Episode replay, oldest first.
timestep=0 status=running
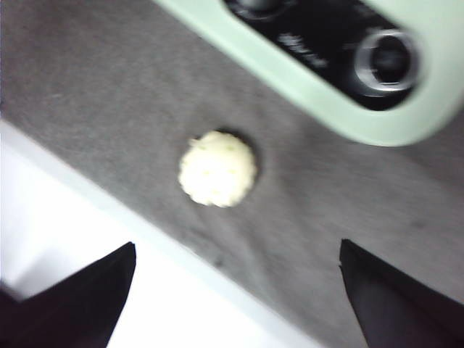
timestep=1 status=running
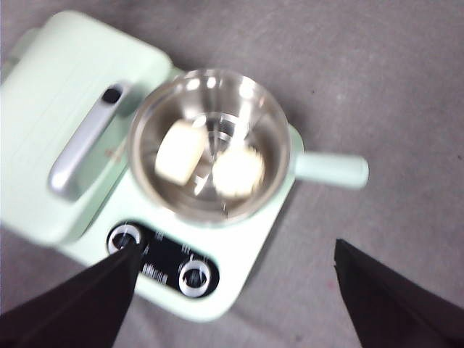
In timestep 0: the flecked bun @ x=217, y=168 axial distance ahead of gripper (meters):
0.11
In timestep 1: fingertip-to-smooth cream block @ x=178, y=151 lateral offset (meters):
left 0.06
